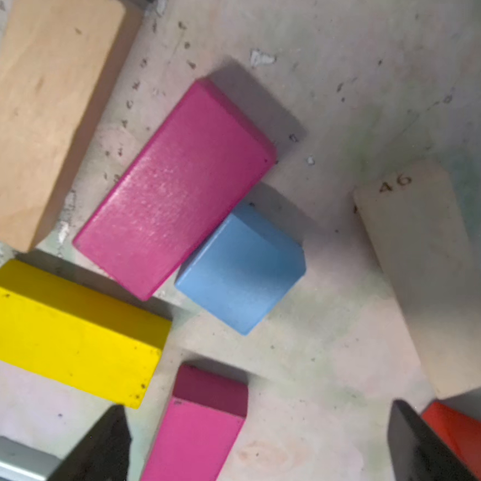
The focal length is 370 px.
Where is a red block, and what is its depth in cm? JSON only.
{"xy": [470, 438], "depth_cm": 13.7}
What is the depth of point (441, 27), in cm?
9.9
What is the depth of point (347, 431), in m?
0.15
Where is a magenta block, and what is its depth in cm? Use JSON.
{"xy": [206, 158], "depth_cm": 9.8}
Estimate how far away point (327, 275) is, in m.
0.13
